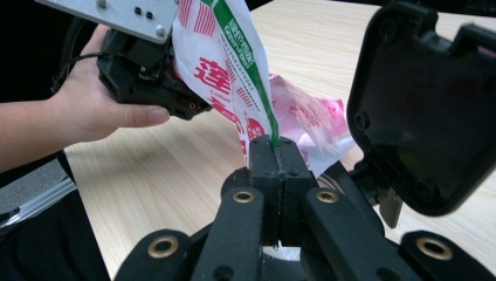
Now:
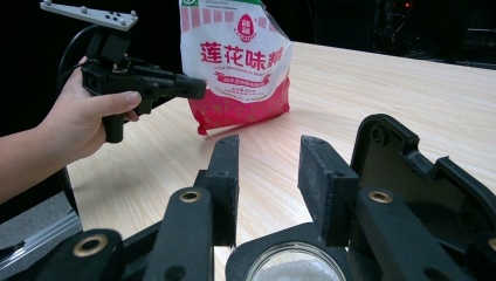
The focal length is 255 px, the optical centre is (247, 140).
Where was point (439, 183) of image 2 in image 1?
[460, 57]
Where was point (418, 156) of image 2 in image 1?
[434, 38]
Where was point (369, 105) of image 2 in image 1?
hidden
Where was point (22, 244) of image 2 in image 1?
[18, 210]
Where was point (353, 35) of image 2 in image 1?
out of view
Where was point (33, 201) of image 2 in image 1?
[24, 169]
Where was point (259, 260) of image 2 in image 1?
hidden
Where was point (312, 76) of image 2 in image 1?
[310, 29]
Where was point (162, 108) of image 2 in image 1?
hidden
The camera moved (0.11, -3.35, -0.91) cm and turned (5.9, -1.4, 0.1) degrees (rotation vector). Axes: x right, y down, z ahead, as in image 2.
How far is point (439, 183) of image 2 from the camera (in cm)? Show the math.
Match in image 1: (460, 57)
Lens distortion: small
Without the rotation = (460, 57) rotated by (-5.9, 1.4, -0.1) degrees = (464, 83)
Parallax in y = 83 - 183 = -100 px
Pixels from centre = 83 - 140 = -57 px
Depth = (focal length × move down - pixels from centre × move ahead) / parallax = (255 × (-3.35) - (-57) × (-0.91)) / (-100) = (-854.25 - 51.87) / (-100) = -906.12 / (-100) = 9.1 cm
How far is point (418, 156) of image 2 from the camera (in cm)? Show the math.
Match in image 1: (434, 38)
Lens distortion: small
Without the rotation = (434, 38) rotated by (-5.9, 1.4, -0.1) degrees = (437, 66)
Parallax in y = 66 - 156 = -90 px
Pixels from centre = 66 - 140 = -74 px
Depth = (focal length × move down - pixels from centre × move ahead) / parallax = (255 × (-3.35) - (-74) × (-0.91)) / (-90) = (-854.25 - 67.34) / (-90) = -921.59 / (-90) = 10.2 cm
